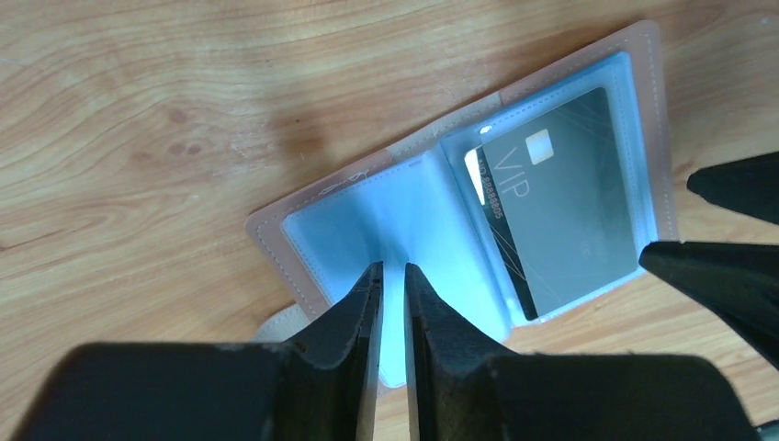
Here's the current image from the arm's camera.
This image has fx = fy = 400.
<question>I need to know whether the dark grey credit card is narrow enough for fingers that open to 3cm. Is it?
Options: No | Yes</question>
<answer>No</answer>
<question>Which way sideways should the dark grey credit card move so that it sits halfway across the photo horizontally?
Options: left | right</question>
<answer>left</answer>
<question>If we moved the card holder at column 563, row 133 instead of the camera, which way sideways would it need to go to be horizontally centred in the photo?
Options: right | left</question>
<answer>left</answer>
